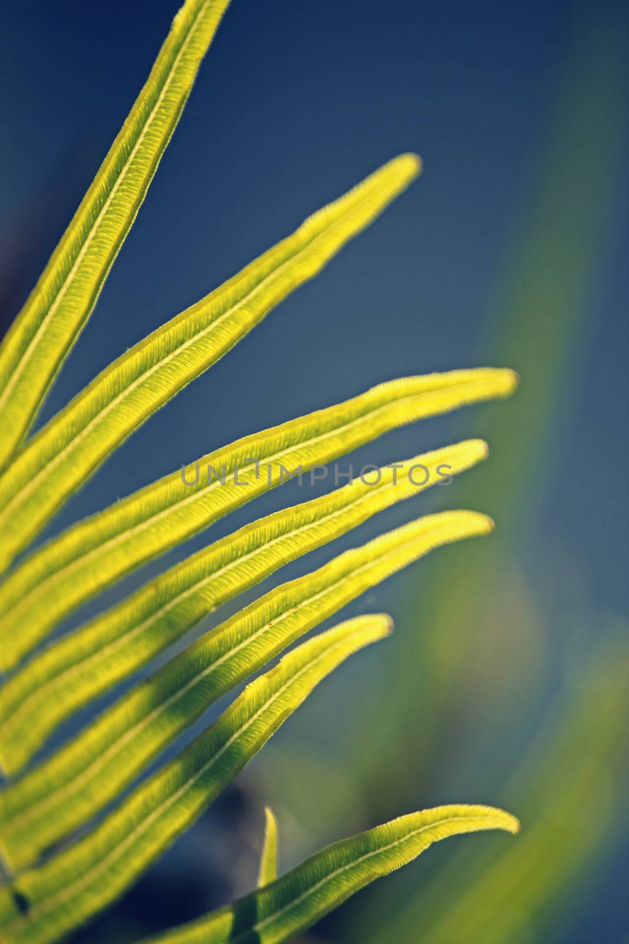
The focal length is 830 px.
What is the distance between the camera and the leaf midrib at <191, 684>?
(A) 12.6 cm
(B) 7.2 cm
B

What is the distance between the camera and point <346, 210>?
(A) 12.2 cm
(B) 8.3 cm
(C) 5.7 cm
B

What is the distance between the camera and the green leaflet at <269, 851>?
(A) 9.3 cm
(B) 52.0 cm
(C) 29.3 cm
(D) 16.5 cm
A

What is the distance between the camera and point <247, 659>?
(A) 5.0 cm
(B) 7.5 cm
B

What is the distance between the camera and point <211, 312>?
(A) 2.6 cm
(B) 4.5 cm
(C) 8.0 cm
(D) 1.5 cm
C

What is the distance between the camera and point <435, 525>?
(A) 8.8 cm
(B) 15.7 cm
A

